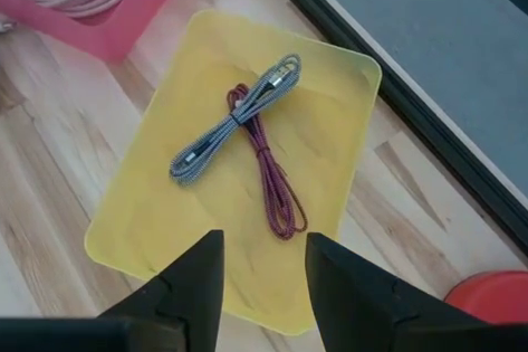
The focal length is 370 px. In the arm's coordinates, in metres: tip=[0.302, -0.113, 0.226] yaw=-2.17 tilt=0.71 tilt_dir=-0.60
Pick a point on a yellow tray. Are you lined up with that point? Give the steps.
Yellow tray: pixel (155, 216)
Spot straight below the gripper: (242, 294)
Gap right in the picture ≈ -0.083 m
Gap up in the picture ≈ 0.073 m
Picture right, in the arm's axes = (cos(yaw), sin(yaw)) = (cos(-2.17), sin(-2.17)) = (-0.564, -0.826)
Picture up, in the arm's axes = (-sin(yaw), cos(yaw)) = (0.826, -0.564)
Move = gap right * picture right + gap up * picture up = -0.083 * (-0.564, -0.826) + 0.073 * (0.826, -0.564) = (0.107, 0.027) m
New position = tip + move = (0.302, -0.113) + (0.107, 0.027) = (0.409, -0.086) m
Distance to move = sqrt(0.107^2 + 0.027^2) = 0.110 m
Lined up (within 0.02 m)? 0.110 >= 0.02, so no
